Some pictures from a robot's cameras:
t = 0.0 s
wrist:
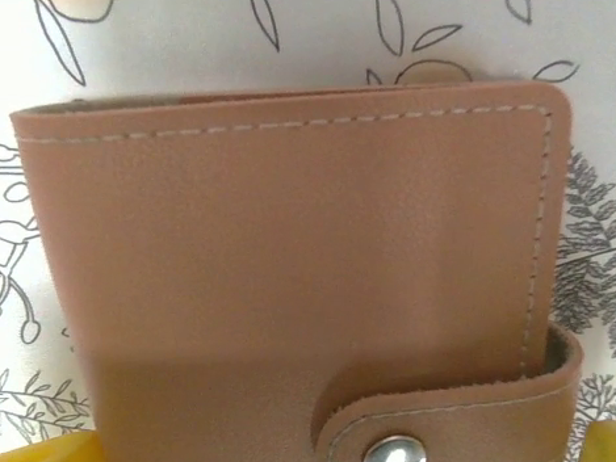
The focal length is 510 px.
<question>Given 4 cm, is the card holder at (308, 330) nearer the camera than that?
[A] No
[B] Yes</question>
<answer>A</answer>
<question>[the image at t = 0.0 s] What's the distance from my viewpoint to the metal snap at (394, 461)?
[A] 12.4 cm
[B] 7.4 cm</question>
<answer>B</answer>
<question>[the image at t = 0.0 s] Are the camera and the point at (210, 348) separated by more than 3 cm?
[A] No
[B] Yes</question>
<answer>B</answer>
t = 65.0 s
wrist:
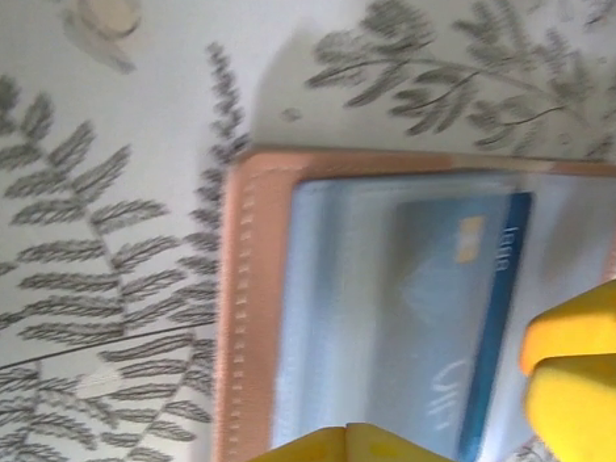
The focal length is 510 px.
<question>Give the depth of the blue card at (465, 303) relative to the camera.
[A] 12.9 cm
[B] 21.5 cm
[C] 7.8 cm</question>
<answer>A</answer>
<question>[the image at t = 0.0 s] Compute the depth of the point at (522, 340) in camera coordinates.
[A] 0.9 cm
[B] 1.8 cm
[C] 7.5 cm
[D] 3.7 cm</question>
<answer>C</answer>
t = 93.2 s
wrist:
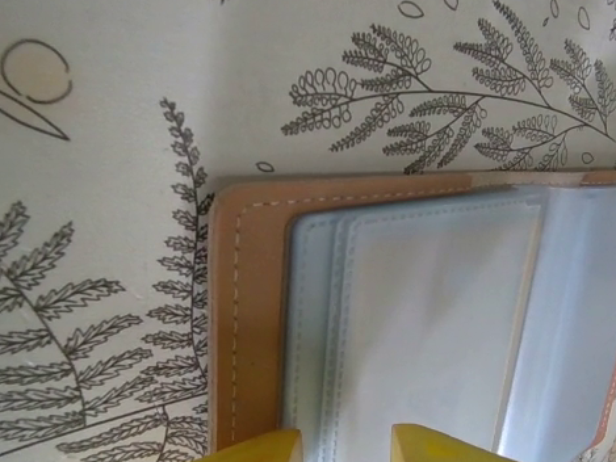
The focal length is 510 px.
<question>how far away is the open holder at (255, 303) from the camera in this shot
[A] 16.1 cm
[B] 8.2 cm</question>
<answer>B</answer>
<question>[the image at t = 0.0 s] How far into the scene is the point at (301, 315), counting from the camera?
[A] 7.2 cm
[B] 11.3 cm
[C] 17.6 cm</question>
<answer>A</answer>
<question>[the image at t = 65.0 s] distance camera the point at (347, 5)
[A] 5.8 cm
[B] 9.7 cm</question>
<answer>B</answer>
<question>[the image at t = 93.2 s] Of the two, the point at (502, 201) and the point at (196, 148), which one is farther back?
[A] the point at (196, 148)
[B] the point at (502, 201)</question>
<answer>B</answer>
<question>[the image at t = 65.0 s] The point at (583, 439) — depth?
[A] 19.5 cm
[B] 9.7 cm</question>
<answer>B</answer>
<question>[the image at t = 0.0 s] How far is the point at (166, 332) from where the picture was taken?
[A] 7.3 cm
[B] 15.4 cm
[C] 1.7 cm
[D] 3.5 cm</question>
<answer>A</answer>
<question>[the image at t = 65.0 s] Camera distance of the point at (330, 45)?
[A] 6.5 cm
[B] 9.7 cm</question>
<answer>B</answer>
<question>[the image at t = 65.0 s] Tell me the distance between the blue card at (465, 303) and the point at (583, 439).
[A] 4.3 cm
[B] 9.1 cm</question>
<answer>A</answer>
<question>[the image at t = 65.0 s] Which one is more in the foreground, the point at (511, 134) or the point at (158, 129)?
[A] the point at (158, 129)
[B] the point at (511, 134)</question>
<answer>A</answer>
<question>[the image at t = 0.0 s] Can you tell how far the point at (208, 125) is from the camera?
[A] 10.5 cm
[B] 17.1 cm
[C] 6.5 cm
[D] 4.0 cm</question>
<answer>C</answer>
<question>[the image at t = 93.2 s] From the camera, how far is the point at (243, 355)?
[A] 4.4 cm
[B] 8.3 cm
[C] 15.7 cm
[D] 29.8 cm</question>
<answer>B</answer>
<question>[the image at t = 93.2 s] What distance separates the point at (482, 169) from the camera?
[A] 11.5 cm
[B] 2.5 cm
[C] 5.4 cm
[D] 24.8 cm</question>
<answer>A</answer>
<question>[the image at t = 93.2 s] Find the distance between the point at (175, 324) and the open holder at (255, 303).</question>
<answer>1.3 cm</answer>
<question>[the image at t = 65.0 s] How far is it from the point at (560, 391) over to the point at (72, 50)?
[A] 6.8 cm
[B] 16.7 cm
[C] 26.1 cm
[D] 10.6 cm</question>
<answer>D</answer>
